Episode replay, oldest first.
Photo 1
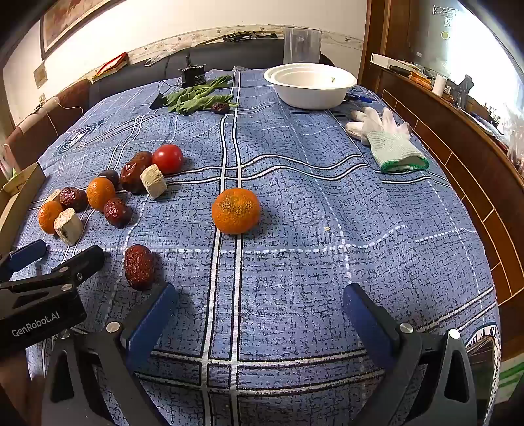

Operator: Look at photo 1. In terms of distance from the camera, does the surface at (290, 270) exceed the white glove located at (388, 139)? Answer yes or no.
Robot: no
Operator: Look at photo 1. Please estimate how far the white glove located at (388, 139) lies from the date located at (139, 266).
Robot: 26.7 cm
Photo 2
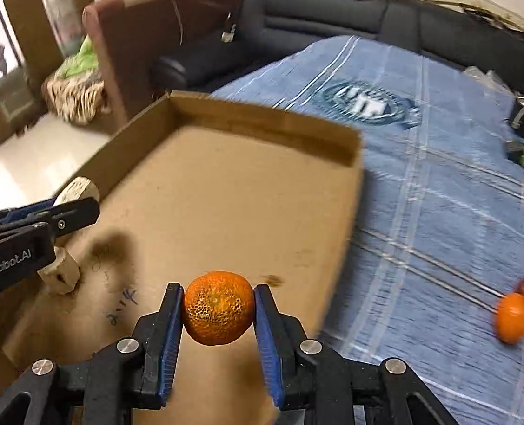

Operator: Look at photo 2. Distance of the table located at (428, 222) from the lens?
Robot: 21.1 cm
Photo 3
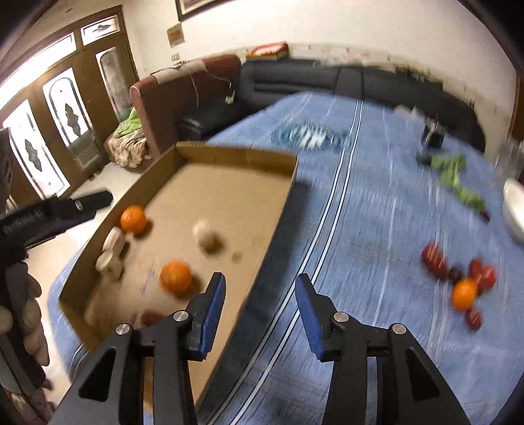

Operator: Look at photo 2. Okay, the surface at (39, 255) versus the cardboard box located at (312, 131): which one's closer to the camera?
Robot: the surface at (39, 255)
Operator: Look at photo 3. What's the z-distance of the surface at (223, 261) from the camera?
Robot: 19.4 cm
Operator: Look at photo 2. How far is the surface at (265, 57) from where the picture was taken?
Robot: 133.1 cm
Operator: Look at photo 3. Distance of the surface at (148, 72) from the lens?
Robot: 199.3 cm
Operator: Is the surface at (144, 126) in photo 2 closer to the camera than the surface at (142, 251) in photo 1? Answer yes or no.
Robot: no
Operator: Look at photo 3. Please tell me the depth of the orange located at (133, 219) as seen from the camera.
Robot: 20.8 cm
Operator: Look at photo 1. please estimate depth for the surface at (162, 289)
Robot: 9.0 cm
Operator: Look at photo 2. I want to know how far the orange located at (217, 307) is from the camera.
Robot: 9.9 cm
